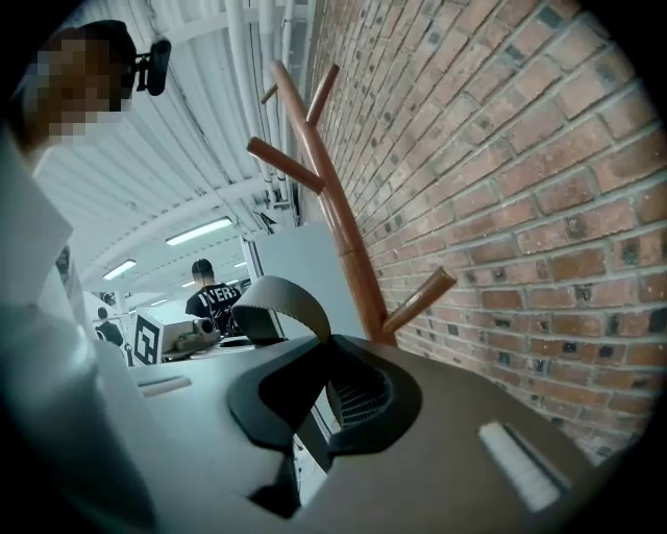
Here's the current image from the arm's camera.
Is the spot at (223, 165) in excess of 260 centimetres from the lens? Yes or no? no
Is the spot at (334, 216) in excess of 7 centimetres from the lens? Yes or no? yes
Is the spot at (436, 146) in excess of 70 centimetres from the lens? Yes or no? no
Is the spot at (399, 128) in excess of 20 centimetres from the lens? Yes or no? yes
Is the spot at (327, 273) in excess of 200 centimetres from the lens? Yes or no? no
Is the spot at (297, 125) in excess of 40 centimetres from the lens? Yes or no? no
